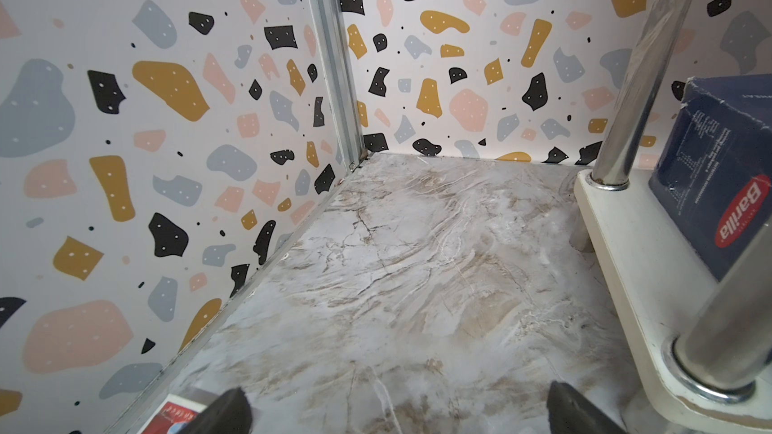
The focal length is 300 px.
Estimate the distance between the fingertips and the wide Barilla box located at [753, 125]. Reply in plain English.
Answer: roughly 20.7 cm
